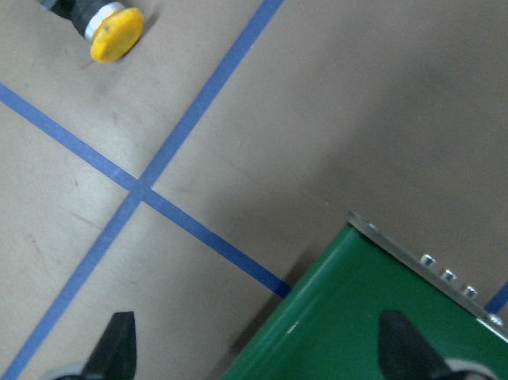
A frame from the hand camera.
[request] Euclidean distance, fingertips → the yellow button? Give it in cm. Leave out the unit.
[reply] 16.6
